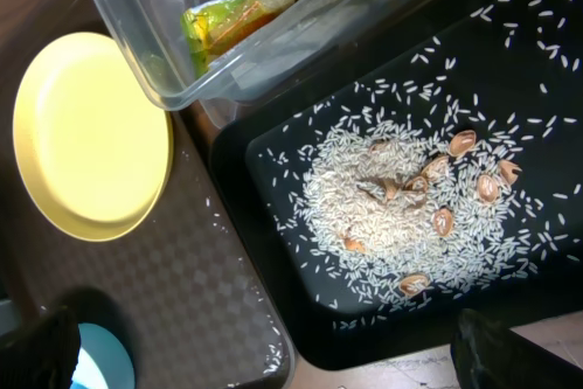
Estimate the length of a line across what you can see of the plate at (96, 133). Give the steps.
Actual size ≈ 18.4 cm
Edge pixels: (30, 63), (145, 218)
Apparent size = √((145 − 30)² + (218 − 63)²) = 193 px
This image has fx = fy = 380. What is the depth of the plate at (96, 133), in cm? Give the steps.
Depth = focal length × actual size / apparent size = 380 × 18.4 / 193 = 36.2 cm
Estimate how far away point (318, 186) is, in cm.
28.3
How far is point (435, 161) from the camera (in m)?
0.249
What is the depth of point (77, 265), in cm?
39.3
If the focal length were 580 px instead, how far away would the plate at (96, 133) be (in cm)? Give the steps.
Depth = focal length × actual size / apparent size = 580 × 18.4 / 193 = 55.3 cm
